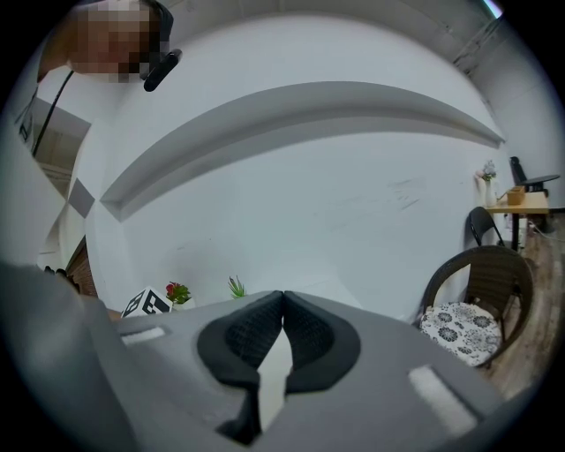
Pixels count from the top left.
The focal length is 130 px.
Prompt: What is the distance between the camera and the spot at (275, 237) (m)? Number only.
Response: 0.513

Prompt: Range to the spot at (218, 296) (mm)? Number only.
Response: 524

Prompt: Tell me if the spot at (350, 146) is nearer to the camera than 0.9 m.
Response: Yes

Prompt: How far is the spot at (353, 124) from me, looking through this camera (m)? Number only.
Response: 0.495

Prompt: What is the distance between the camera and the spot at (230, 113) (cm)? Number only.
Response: 40.7

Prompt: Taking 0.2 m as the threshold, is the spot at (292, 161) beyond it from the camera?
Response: Yes

